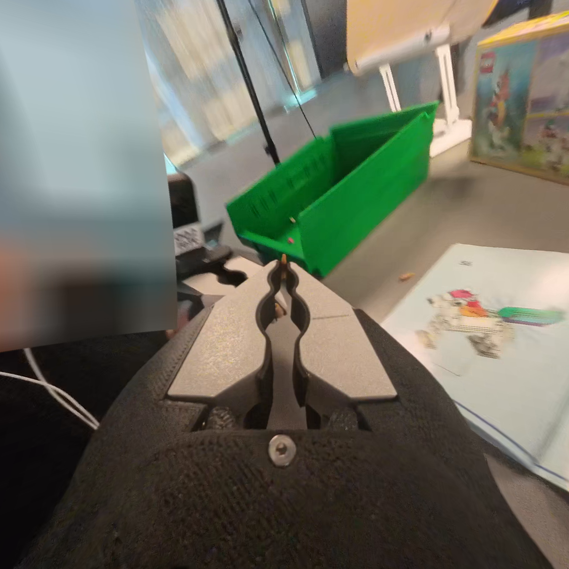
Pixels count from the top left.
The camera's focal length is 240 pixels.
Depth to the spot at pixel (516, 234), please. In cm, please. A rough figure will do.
The spot at pixel (516, 234) sits about 25cm away.
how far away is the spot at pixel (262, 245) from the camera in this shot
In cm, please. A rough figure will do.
37cm or so.
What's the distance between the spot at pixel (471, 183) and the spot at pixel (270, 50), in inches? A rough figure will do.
About 107in.
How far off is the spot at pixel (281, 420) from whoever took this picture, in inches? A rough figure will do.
Roughly 9in from the viewpoint.
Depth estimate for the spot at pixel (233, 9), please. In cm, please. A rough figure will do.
Around 198cm.
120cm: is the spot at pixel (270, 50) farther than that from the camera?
yes
